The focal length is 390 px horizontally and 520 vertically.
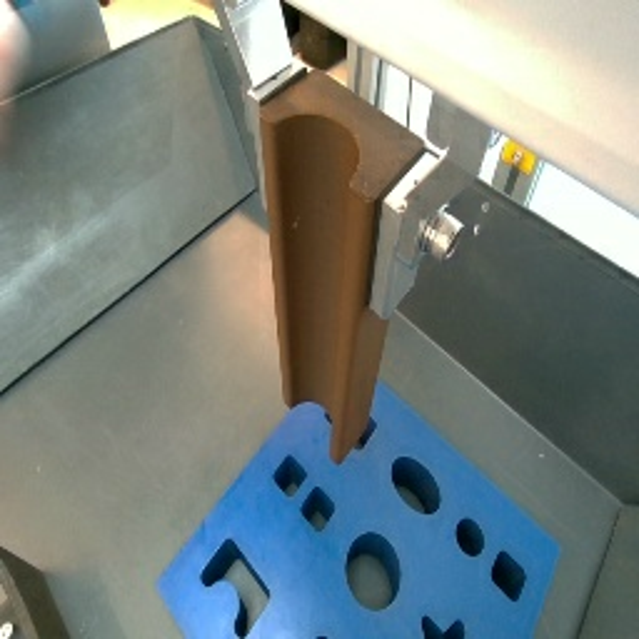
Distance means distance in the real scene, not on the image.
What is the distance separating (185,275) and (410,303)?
0.291 meters

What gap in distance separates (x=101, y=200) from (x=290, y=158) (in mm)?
447

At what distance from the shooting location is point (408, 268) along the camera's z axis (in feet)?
0.400

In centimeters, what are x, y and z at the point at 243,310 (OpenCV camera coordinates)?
(-8.6, -0.8, 48.7)

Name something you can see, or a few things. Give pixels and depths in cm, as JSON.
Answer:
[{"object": "board", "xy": [260, 537], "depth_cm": 31.0}]

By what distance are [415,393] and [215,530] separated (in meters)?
0.233

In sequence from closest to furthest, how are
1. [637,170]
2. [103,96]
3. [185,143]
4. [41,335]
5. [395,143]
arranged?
[637,170] < [395,143] < [41,335] < [103,96] < [185,143]

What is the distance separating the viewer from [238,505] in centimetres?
32.2

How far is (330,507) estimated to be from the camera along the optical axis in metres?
0.333

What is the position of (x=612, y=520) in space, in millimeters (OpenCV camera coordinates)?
(282, 142, 363)

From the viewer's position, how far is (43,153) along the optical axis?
459mm

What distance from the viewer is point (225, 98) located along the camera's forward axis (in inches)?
22.70

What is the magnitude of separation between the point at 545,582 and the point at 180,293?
0.441 meters

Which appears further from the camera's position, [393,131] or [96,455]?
[96,455]

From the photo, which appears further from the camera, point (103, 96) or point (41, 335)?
point (103, 96)

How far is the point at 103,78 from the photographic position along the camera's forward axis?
493 millimetres

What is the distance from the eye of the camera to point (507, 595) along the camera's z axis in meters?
0.315

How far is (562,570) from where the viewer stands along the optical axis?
1.121 ft
